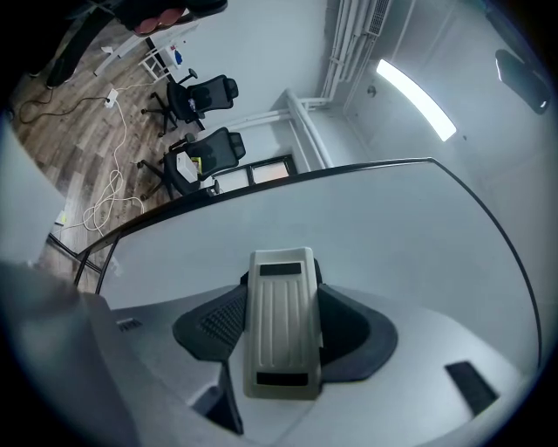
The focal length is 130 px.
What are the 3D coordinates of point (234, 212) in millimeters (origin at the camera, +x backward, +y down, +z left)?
(-186, -16, 69)

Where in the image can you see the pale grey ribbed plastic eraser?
(280, 336)

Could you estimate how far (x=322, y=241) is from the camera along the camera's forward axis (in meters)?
0.138

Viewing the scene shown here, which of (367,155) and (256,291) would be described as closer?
(256,291)

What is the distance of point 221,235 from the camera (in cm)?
16.3

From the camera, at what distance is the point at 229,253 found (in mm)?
144

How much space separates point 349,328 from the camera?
57 millimetres

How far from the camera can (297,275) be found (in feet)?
0.294

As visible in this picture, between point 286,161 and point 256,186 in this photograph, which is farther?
point 286,161

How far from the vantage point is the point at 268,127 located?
2.176 metres

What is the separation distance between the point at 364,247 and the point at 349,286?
0.046 meters

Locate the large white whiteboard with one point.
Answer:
[410,235]

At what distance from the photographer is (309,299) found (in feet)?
0.269

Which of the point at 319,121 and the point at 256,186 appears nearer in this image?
the point at 256,186

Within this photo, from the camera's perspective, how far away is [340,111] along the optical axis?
2133 mm

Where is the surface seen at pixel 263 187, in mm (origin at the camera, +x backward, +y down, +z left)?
(-211, -59, 31)

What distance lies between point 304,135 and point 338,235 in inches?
88.57

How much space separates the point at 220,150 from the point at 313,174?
5.225ft

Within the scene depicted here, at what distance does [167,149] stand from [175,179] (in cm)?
84.1
